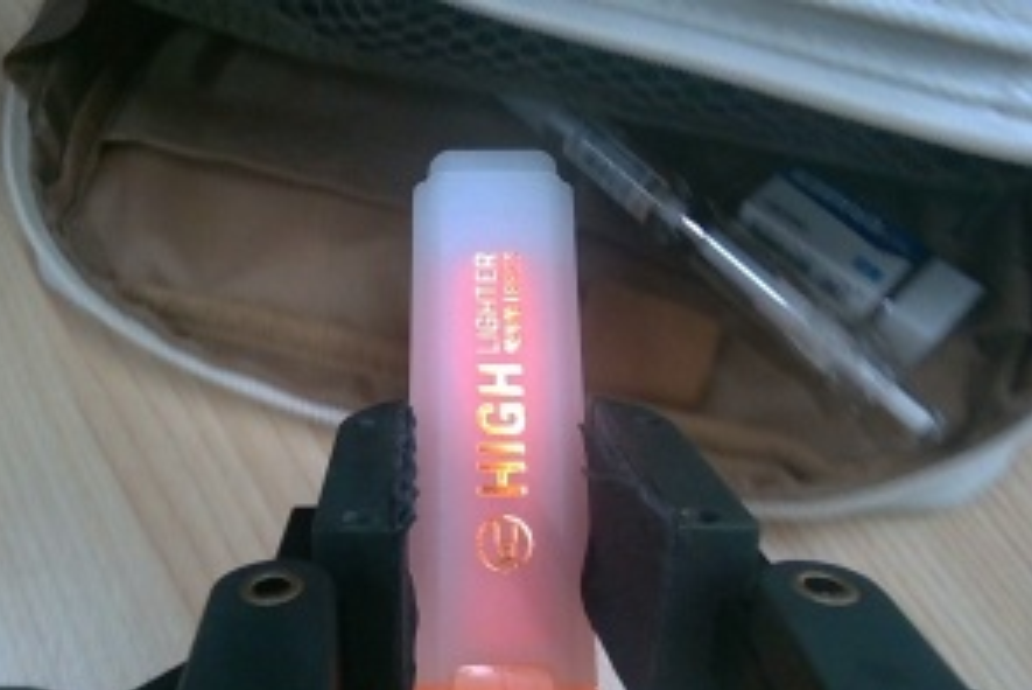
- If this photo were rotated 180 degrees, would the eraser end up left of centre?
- Yes
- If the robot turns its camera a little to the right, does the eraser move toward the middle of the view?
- Yes
